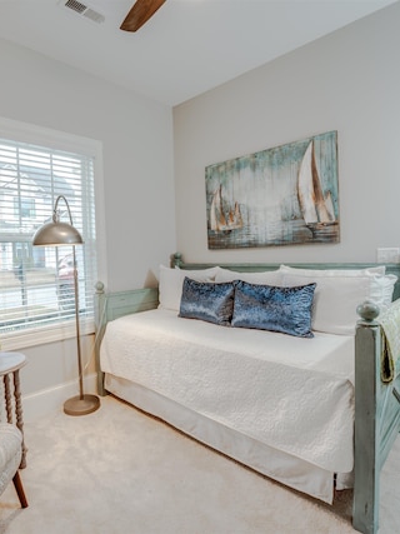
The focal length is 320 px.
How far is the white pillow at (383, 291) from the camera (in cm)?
191.9
